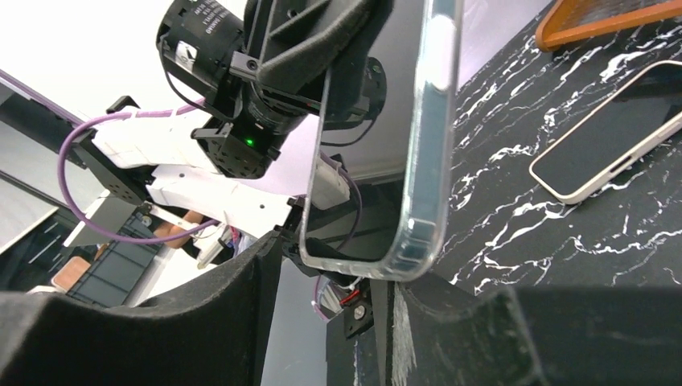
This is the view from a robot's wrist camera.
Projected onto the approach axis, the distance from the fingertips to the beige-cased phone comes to 14.1 centimetres.
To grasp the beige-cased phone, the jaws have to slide right.
